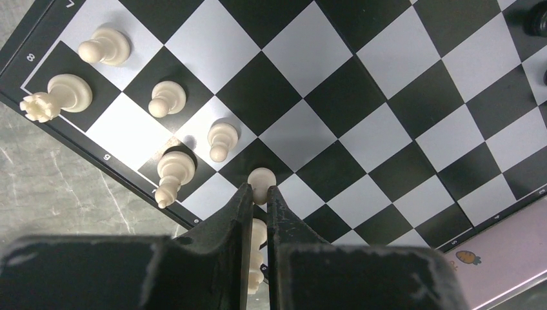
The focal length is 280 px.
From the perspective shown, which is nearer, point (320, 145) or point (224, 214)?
point (224, 214)

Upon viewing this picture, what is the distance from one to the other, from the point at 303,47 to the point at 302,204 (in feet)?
0.30

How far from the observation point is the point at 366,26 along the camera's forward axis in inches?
5.08

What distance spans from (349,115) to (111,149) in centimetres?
12.9

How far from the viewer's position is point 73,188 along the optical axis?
0.18 m

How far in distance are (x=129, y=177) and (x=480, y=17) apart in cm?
19.8

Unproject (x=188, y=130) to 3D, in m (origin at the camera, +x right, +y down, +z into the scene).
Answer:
(-0.045, -0.014, 0.146)

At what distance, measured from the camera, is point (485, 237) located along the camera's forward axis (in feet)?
0.68

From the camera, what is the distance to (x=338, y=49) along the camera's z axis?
133 mm

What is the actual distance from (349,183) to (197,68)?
10.8 cm

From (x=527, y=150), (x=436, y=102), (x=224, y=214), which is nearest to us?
(x=224, y=214)

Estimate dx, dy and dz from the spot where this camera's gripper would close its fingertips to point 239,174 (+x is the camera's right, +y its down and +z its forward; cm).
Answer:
(-1.3, -0.7, 1.2)

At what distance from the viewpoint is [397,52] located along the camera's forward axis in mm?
136

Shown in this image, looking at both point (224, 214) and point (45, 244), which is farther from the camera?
point (224, 214)

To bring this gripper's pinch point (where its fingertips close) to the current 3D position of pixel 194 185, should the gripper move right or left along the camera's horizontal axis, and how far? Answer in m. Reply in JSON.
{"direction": "left", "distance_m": 0.040}

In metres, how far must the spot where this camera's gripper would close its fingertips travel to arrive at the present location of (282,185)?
0.02

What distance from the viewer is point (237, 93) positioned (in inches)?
5.49

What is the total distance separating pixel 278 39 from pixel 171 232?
0.15 meters

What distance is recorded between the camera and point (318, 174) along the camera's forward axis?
0.17 m

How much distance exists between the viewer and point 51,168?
0.17 metres

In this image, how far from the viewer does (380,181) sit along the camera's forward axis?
0.17 metres

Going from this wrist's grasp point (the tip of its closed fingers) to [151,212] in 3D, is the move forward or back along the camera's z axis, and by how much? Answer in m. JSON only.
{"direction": "forward", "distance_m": 0.041}

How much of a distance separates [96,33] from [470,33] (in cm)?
17.3

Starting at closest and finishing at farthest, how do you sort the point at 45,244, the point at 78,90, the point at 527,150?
the point at 45,244 → the point at 78,90 → the point at 527,150

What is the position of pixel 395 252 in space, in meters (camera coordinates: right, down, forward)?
(0.015, 0.011, 0.033)

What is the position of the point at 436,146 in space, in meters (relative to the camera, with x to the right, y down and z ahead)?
(0.096, -0.006, 0.163)
